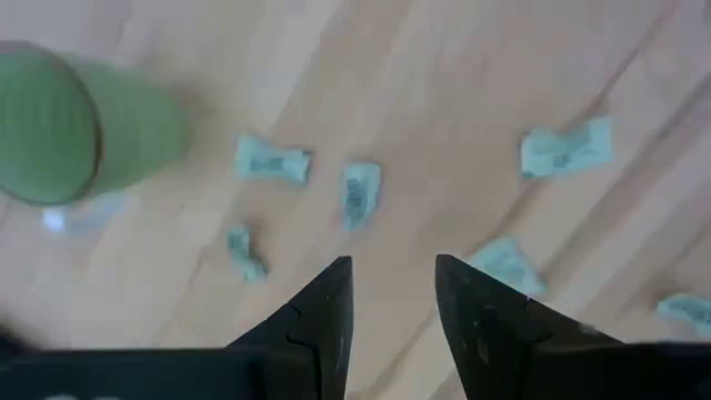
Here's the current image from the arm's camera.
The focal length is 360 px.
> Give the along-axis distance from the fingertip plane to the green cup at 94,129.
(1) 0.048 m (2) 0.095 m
2
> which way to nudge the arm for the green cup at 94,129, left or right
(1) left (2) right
1
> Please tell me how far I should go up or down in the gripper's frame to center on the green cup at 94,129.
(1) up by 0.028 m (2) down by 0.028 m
1
